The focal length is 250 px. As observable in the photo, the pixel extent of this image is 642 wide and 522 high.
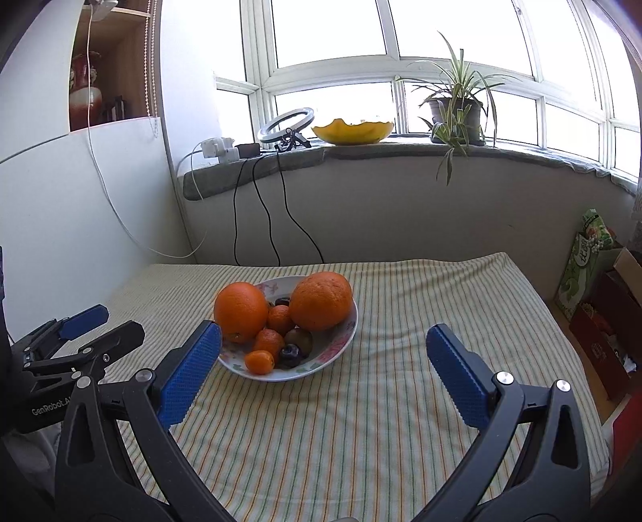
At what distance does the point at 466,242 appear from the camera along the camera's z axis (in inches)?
20.40

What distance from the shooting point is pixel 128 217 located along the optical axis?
46.1 centimetres

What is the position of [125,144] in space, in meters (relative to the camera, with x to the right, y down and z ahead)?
(-0.484, -0.270, 0.418)

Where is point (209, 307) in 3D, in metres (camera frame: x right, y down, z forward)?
(-0.177, 0.085, 0.354)

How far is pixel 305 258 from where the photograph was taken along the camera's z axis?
622 millimetres

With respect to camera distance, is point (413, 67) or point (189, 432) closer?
point (189, 432)

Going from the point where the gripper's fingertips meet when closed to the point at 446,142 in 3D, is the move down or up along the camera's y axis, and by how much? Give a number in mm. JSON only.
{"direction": "up", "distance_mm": 232}

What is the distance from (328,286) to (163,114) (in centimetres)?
68.4

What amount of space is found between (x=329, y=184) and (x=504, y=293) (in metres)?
0.402

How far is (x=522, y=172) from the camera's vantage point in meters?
0.406

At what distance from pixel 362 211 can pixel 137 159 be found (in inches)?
23.04

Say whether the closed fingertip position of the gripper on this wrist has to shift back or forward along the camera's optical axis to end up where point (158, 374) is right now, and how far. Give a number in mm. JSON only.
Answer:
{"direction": "back", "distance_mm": 66}

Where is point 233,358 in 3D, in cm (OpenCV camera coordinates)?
(-9.3, 11.0, 23.2)

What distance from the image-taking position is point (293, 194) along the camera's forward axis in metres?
0.544

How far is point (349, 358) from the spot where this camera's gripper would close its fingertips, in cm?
14.1

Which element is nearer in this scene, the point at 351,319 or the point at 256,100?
the point at 351,319

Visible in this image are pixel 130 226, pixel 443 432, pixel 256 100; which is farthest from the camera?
pixel 256 100

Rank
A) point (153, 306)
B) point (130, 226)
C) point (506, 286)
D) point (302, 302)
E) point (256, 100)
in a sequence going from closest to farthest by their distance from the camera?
point (302, 302)
point (506, 286)
point (153, 306)
point (130, 226)
point (256, 100)

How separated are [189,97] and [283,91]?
0.634 metres

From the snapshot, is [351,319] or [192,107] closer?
[351,319]

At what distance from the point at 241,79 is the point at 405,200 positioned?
1084mm

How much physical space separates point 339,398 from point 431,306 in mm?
174

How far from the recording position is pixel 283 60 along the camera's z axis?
1.000 metres

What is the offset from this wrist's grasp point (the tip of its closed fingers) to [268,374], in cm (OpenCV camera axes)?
(-5.1, 7.6, 7.9)

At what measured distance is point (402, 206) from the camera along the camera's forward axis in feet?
1.683

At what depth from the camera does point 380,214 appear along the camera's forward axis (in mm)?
532

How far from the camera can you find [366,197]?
20.50 inches
